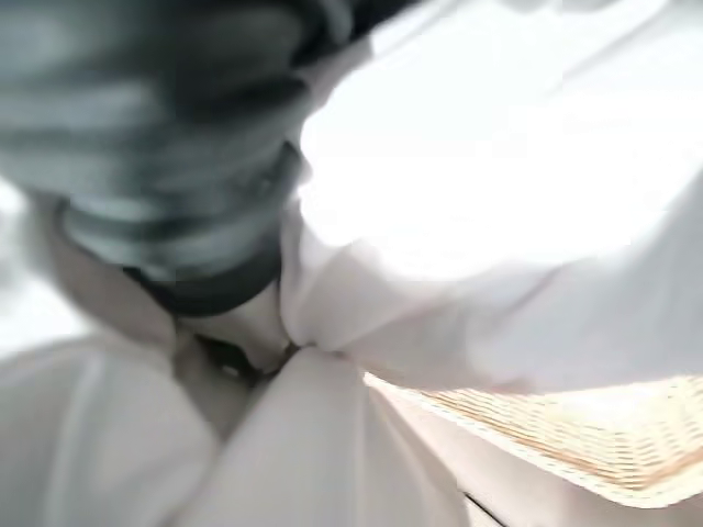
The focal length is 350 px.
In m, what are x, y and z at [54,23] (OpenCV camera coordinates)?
(-0.031, -0.028, 0.037)

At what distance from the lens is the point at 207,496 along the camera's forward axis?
57 mm

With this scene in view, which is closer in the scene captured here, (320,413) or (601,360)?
(320,413)

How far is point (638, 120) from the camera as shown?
0.277 ft

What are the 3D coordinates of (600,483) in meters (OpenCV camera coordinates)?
(0.181, 0.139, 0.236)

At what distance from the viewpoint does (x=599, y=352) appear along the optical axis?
0.346 ft

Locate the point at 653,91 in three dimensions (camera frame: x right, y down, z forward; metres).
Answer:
(0.076, -0.045, 0.081)

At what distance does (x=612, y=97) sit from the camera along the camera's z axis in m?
0.08

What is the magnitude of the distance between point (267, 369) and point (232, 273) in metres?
0.03

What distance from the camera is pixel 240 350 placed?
9.1 cm

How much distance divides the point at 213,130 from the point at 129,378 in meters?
0.05

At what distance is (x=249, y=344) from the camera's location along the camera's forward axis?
0.09 meters

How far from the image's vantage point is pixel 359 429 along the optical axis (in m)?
0.07

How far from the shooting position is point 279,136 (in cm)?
6.3

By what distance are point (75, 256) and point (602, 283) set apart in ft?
0.43

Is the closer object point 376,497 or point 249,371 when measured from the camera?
point 376,497

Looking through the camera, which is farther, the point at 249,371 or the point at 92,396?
the point at 249,371

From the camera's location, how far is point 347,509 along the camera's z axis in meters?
0.06

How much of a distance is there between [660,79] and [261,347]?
0.12 meters

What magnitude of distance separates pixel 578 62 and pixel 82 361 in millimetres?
123

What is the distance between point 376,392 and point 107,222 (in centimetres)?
6.8
